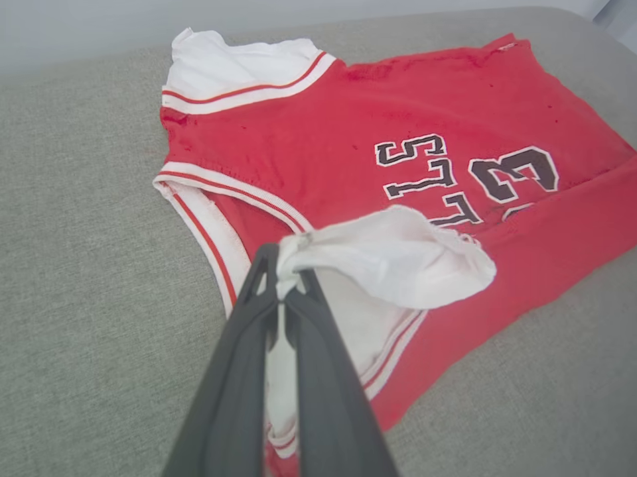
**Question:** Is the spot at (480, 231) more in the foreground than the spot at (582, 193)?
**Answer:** yes

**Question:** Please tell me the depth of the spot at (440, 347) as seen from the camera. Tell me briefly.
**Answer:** Approximately 20.5 cm.

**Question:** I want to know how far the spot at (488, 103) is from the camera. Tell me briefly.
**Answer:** That's 32.1 cm.

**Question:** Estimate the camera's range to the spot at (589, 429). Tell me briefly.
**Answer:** The spot at (589, 429) sits about 21.6 cm away.

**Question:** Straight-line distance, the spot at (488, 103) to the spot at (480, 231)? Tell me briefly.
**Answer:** It comes to 15.7 cm.

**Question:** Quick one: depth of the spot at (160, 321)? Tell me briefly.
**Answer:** Maybe 17.9 cm.

